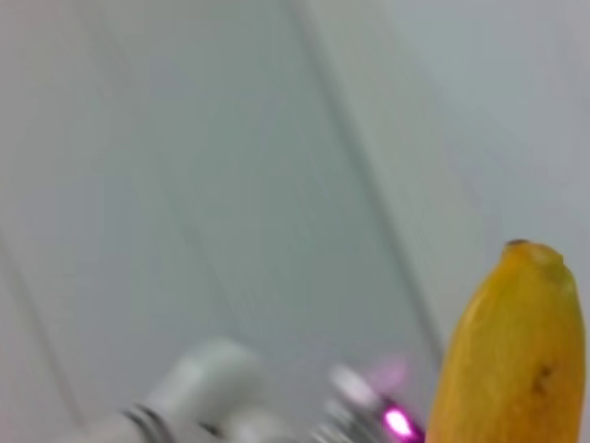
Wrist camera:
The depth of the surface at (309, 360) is 1.43 metres.
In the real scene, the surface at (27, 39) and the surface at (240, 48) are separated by 0.39 metres, point to point.
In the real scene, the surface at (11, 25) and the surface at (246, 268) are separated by 0.62 metres, point to point.
